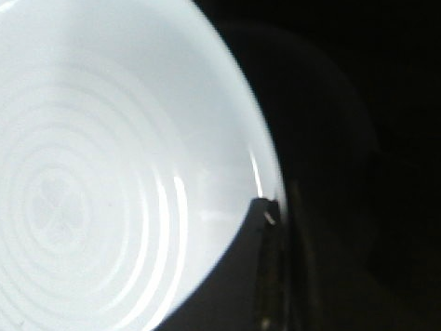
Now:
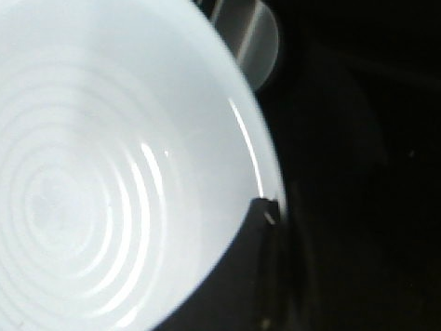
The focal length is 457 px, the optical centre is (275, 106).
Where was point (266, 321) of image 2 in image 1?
on the gripper
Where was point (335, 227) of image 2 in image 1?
on the gripper
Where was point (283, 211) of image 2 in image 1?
on the gripper
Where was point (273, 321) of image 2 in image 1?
on the gripper
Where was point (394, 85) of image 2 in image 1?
out of view
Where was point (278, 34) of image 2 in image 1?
out of view
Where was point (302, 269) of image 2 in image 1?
on the gripper
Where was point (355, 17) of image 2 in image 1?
out of view
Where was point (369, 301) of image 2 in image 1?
on the gripper
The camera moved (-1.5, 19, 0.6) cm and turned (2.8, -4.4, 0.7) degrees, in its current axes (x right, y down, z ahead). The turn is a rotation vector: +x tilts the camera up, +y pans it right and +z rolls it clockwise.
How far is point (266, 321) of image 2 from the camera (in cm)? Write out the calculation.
In image 1: it moves with the camera, so can't triangulate
Depth by eye ≈ 7.0 cm
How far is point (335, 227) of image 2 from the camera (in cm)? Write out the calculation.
In image 1: it moves with the camera, so can't triangulate
Depth by eye ≈ 8.9 cm
